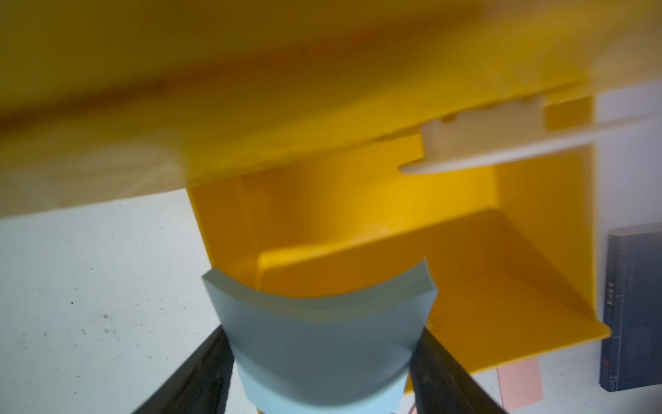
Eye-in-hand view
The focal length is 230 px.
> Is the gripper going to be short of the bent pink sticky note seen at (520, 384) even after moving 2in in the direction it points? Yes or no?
yes
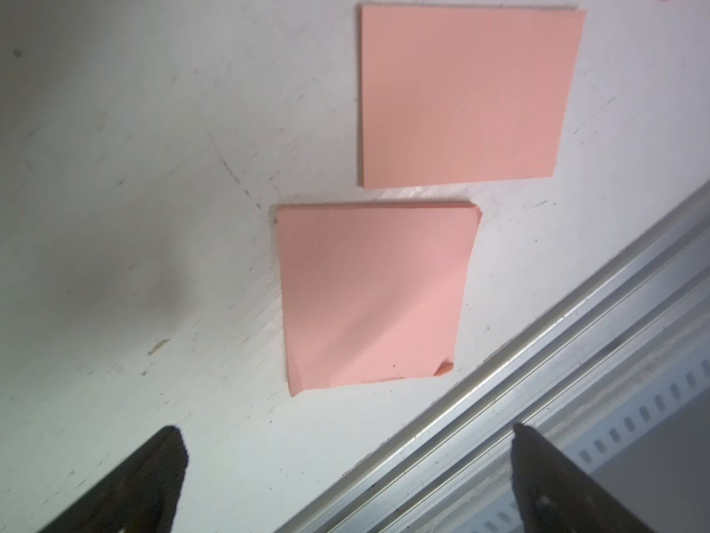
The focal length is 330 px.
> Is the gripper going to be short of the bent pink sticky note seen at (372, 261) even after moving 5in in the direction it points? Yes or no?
no
